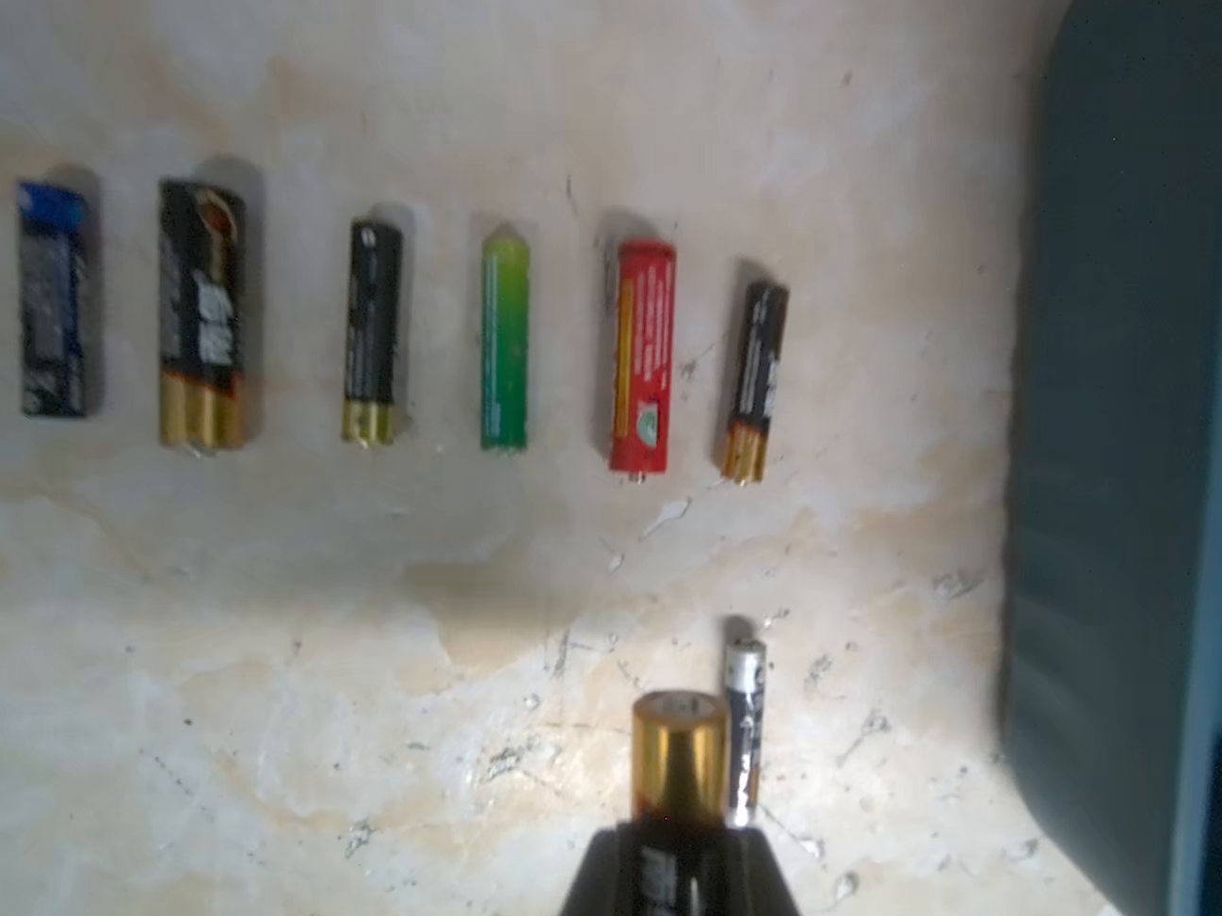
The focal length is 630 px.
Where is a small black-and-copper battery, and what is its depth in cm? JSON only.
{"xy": [368, 413], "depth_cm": 13.2}
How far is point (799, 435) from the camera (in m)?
0.157
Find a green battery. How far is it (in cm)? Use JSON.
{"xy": [506, 252], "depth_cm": 13.3}
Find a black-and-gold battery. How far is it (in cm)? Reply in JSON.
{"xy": [682, 719], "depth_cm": 8.2}
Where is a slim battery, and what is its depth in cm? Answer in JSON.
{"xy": [54, 213], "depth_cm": 12.1}
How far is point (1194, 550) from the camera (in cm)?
10.1
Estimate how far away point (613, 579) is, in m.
0.153
